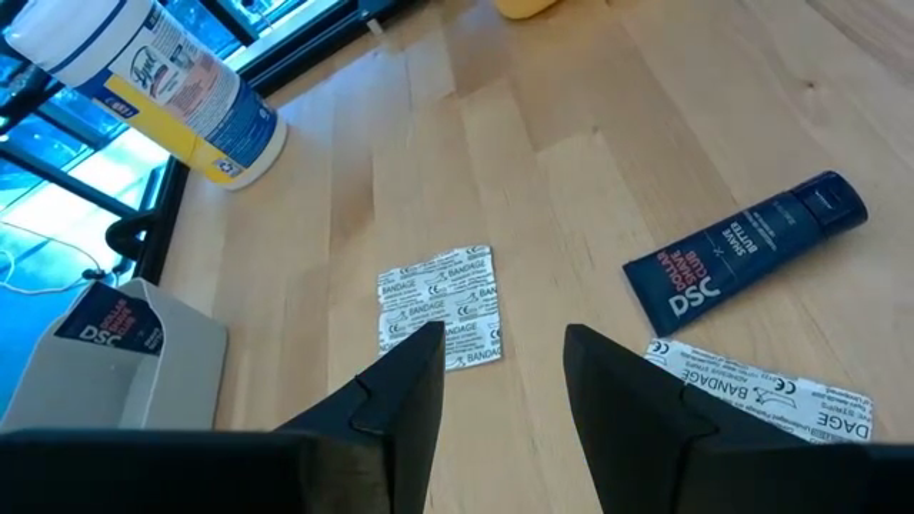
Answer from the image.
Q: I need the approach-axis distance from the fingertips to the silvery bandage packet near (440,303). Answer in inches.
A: 7.3
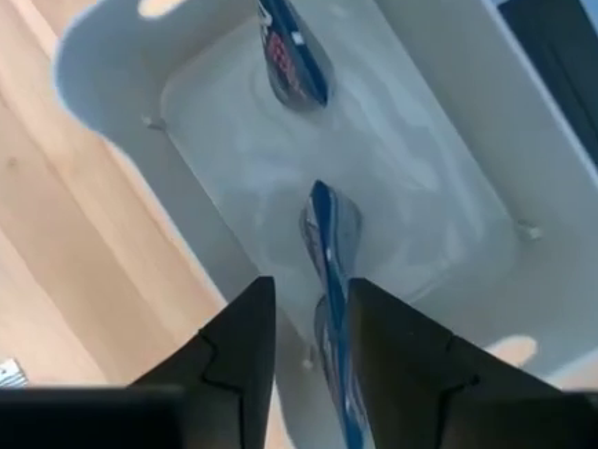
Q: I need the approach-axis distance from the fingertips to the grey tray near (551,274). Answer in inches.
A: 2.9
